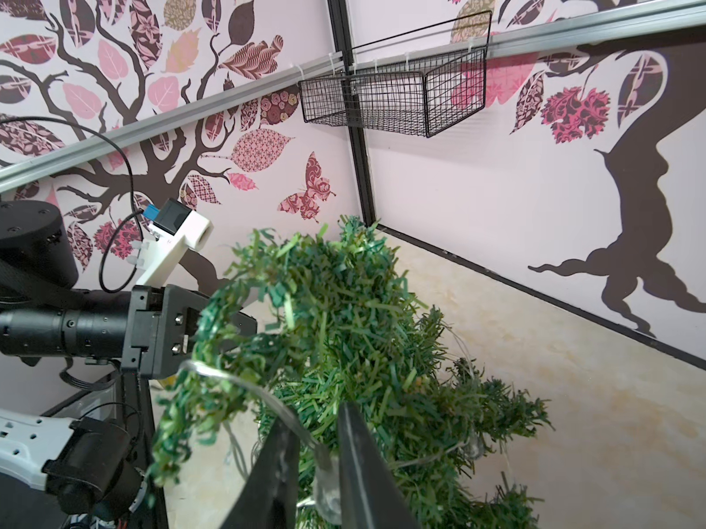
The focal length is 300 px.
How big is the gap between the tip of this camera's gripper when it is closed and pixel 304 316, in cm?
3.2

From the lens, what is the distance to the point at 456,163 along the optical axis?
68.3 centimetres

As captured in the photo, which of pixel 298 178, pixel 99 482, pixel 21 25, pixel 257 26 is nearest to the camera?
pixel 99 482

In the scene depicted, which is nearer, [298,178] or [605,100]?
[605,100]

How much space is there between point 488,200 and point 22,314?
0.738 meters

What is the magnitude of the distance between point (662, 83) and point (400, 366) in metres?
0.530

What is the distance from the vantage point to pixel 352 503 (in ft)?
0.220

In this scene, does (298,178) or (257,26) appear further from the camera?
(298,178)

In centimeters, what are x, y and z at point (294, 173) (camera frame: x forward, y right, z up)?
(77.4, -15.9, 22.8)

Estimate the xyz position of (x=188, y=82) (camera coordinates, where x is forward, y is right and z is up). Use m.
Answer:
(0.550, -0.333, 0.342)

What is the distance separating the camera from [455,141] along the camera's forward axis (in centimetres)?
65.8

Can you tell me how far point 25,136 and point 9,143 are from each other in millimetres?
26

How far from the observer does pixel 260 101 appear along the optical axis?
654mm

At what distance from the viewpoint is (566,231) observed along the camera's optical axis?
0.587 m

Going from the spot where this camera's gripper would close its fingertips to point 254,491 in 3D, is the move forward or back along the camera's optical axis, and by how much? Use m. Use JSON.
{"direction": "back", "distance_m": 0.032}

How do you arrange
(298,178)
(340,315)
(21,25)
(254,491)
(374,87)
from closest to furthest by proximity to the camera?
(254,491), (340,315), (21,25), (374,87), (298,178)

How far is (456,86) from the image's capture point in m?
0.581

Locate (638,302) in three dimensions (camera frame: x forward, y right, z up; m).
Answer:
(0.554, 0.465, -0.057)

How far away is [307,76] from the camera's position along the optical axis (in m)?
0.675

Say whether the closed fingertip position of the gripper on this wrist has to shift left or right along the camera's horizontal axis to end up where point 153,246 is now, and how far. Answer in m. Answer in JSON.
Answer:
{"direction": "left", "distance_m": 0.183}

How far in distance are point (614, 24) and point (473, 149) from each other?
0.258m

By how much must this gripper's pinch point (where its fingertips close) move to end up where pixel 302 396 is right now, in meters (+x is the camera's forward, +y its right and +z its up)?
(0.108, -0.025, -0.037)

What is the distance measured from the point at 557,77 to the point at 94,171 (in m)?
0.809

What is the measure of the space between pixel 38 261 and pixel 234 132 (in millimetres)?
526

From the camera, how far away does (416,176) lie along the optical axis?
2.554 feet

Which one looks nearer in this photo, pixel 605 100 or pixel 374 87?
pixel 605 100

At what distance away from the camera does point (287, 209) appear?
0.796 metres
